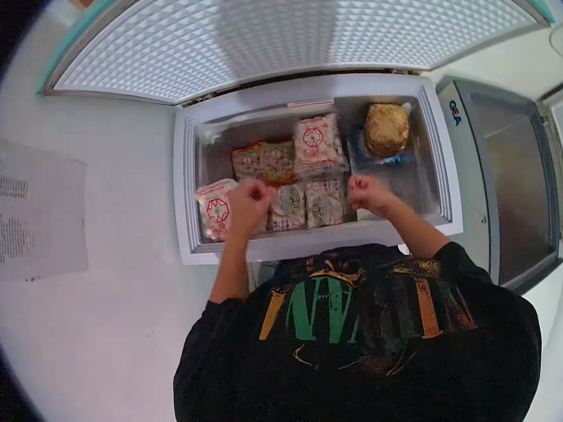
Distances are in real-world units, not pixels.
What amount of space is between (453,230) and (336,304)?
533 millimetres

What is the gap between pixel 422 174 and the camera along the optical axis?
61.7cm

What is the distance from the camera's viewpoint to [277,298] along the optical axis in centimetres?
25.0

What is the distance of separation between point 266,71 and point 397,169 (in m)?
0.745

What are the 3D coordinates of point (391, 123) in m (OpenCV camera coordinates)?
(0.348, -0.287, 0.593)

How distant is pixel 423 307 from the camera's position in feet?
0.547

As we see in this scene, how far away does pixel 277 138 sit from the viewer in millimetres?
921

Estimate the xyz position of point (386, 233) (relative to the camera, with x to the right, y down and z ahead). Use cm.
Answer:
(26.7, 5.8, 50.7)

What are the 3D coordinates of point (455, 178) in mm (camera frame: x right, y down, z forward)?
(502, -99, 478)

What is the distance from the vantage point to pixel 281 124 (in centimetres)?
90.1

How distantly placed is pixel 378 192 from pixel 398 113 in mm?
409

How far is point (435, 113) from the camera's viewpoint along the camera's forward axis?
49.3 centimetres

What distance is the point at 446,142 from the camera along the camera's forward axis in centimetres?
48.2

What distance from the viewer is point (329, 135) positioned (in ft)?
2.314

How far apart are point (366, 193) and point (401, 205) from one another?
71mm

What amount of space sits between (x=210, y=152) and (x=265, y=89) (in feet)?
1.766

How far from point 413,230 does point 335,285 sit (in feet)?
0.678

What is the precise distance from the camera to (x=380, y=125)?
23.99 inches
